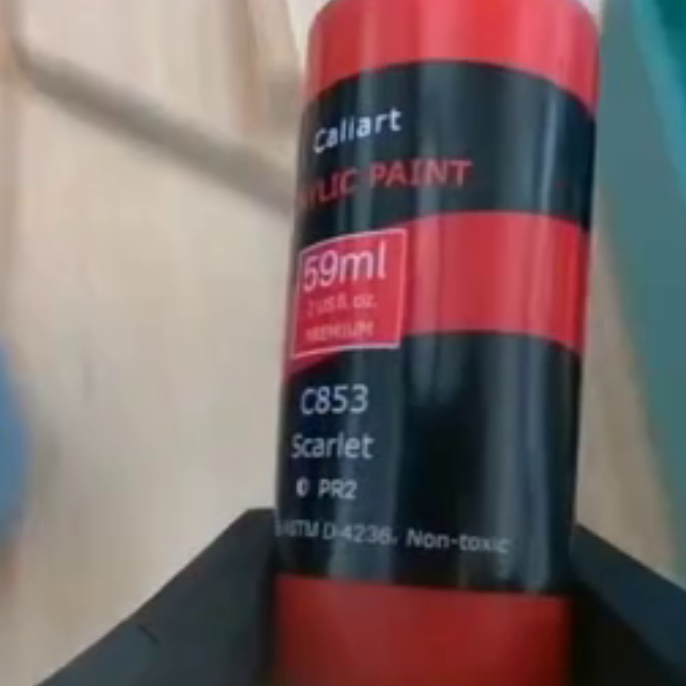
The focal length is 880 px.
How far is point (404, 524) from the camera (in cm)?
8.3
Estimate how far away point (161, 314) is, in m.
0.254
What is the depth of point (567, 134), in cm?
9.2
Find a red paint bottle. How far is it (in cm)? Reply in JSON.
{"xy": [426, 336], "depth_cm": 8.5}
